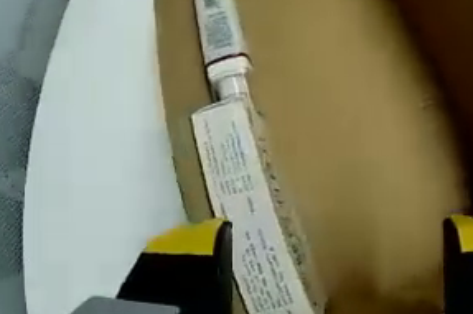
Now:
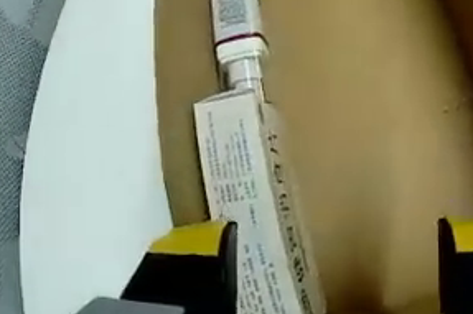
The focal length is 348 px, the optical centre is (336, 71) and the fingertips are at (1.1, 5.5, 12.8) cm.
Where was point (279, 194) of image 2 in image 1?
[273, 188]
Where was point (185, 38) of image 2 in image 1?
[182, 58]
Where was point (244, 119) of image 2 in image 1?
[236, 121]
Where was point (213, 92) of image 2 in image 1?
[207, 104]
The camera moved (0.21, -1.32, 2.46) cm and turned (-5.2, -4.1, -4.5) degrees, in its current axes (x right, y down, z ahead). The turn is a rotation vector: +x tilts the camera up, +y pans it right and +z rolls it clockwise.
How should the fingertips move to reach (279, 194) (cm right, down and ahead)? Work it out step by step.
Same point in image 1: (273, 188)
Lens distortion: small
Without the rotation = (273, 188) rotated by (5.2, 4.1, 4.5) degrees = (292, 149)
Shift in y = 149 - 194 = -45 px
Pixels from centre = 149 - 71 = 78 px
Depth = (focal length * move down - pixels from centre * move ahead) / shift = (348 * (-1.32) - 78 * 2.46) / (-45) = (-459.36 - 191.88) / (-45) = -651.24 / (-45) = 14.5 cm
Right of the camera ≈ -2.5 cm
Down from the camera ≈ 5.5 cm
From the fingertips = (right, down, depth) - fingertips = (-2.5, 5.5, 14.5) - (1.1, 5.5, 12.8) = (-3.6, 0.0, 1.7) cm
Is that point where the fingertips would close? no
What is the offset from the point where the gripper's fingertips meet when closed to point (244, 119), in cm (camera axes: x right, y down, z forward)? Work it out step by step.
Same point in image 1: (236, 121)
Lens distortion: small
Without the rotation = (236, 121) rotated by (5.2, 4.1, 4.5) degrees = (261, 82)
Shift in y = 82 - 119 = -37 px
Pixels from centre = 82 - 71 = 11 px
Depth = (focal length * move down - pixels from centre * move ahead) / shift = (348 * (-1.32) - 11 * 2.46) / (-37) = (-459.36 - 27.06) / (-37) = -486.42 / (-37) = 13.1 cm
Right of the camera ≈ -3.6 cm
Down from the camera ≈ 1.9 cm
From the fingertips = (right, down, depth) - fingertips = (-3.6, 1.9, 13.1) - (1.1, 5.5, 12.8) = (-4.7, -3.6, 0.3) cm
Is that point where the fingertips would close? no
